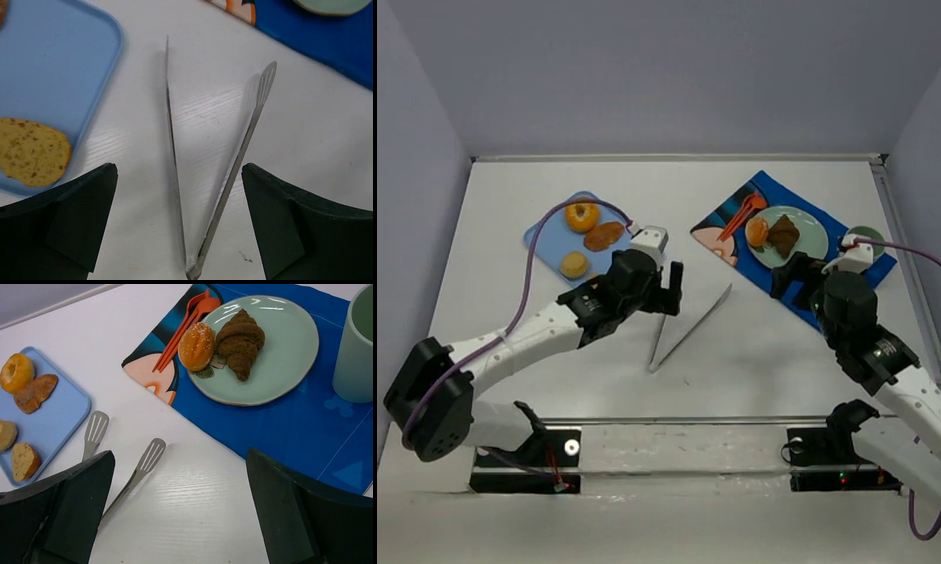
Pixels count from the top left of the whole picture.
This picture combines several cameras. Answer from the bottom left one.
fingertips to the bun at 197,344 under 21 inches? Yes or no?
Yes.

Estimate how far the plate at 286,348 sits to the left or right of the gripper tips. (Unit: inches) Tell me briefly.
I'd say 6.0 inches to the right.

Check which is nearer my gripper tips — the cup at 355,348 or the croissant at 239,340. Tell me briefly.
The cup.

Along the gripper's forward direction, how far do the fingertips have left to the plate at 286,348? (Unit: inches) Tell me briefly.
Close to 8.8 inches.

